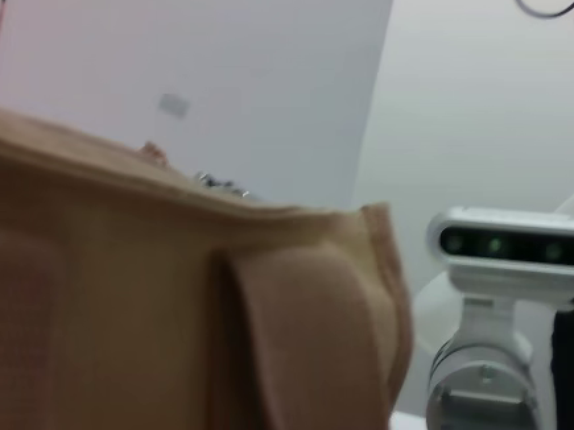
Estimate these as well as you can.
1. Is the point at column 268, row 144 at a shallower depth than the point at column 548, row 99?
yes
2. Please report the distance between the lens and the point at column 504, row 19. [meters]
approximately 1.60 meters
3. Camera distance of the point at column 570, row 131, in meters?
approximately 1.61 meters
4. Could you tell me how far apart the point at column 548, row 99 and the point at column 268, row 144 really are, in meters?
approximately 1.00 meters
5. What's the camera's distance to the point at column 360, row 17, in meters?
approximately 0.78 meters
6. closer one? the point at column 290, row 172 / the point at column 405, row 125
the point at column 290, row 172
